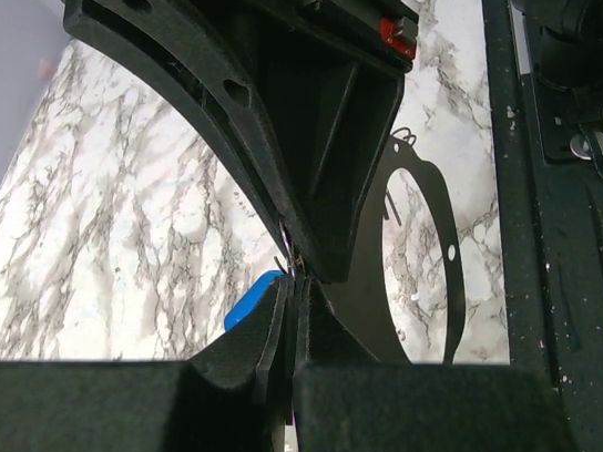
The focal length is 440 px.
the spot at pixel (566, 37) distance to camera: 33.5 centimeters
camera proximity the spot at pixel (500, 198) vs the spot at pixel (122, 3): the spot at pixel (122, 3)
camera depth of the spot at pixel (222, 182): 51.4 centimeters
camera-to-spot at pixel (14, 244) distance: 60.7 centimeters
